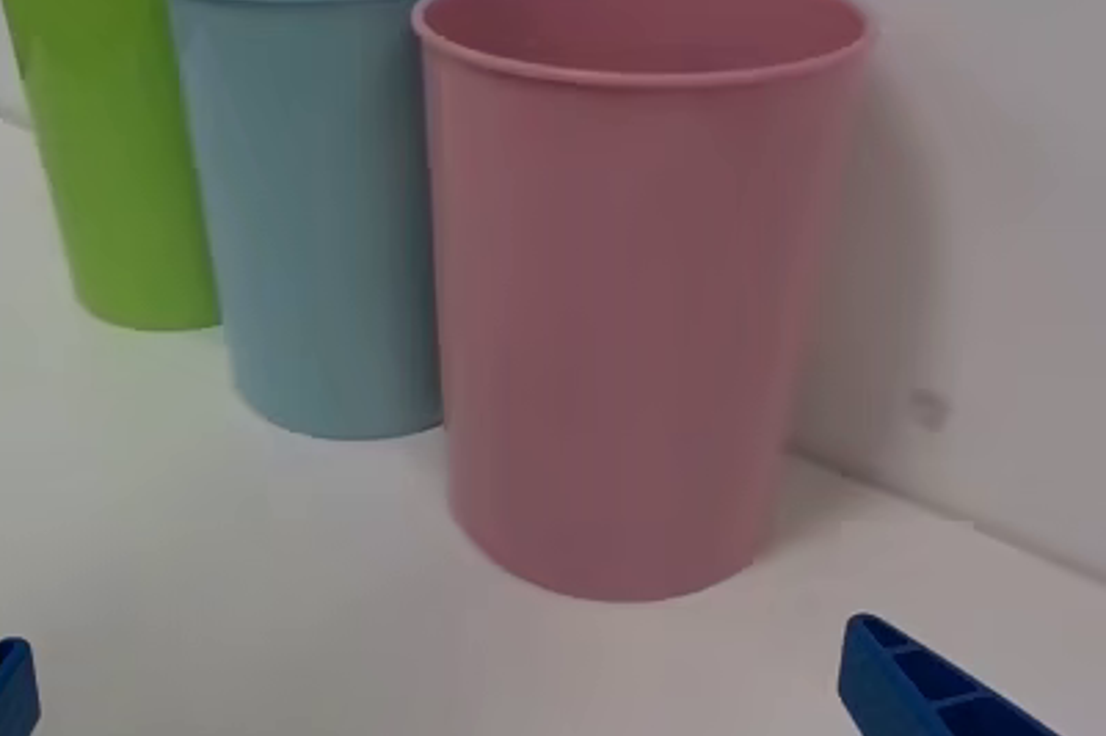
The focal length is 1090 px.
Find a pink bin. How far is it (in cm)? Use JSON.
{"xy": [644, 277], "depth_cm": 36.7}
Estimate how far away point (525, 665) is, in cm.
42.1
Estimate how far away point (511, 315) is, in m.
0.40
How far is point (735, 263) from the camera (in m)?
0.37
